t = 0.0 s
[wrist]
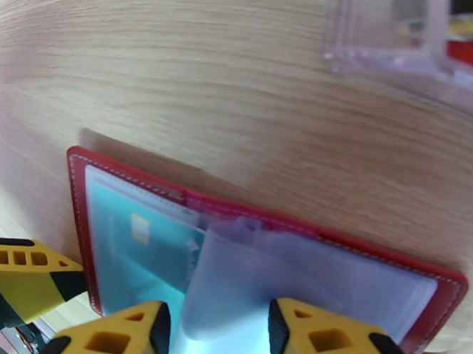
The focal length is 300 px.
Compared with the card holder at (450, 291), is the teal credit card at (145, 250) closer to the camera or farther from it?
farther
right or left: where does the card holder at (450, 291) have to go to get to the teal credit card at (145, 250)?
left
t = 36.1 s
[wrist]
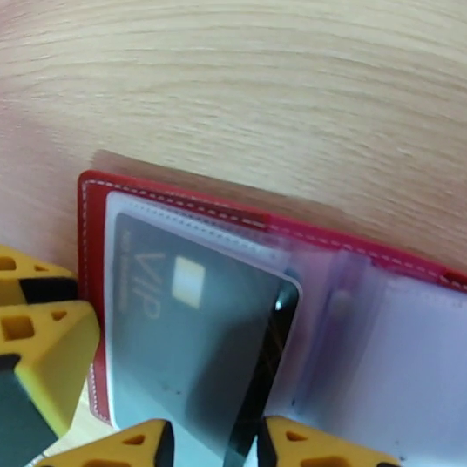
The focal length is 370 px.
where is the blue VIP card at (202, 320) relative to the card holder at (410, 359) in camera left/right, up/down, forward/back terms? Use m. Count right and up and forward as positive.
[-0.048, +0.008, +0.019]
